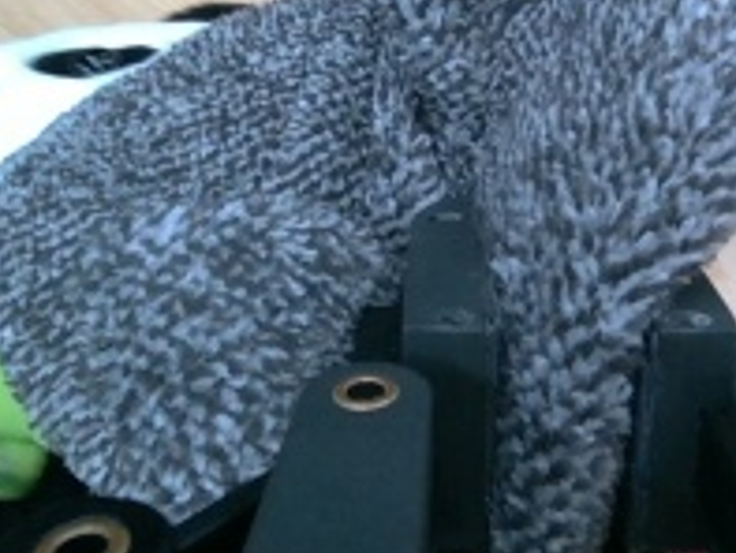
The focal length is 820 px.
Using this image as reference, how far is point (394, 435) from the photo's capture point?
6.7cm

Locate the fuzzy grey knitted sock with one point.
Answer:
(614, 50)

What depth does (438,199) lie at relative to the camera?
0.103 meters

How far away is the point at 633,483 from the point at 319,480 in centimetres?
3.5

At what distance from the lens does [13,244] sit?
12.9 cm

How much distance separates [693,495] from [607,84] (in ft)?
0.136

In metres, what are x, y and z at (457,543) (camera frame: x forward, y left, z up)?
(0.079, -0.009, -0.026)

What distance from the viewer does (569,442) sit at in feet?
0.256

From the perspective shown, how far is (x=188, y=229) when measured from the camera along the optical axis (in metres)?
0.120

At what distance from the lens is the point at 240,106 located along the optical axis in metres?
0.136

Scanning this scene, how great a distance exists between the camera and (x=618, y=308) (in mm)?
77

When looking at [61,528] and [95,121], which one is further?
[95,121]

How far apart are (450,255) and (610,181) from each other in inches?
0.78

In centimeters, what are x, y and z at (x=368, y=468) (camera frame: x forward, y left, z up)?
(6.3, 0.0, -1.5)

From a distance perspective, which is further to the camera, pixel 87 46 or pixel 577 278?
pixel 87 46

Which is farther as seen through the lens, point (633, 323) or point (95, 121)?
point (95, 121)

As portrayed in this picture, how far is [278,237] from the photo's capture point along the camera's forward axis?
112 millimetres
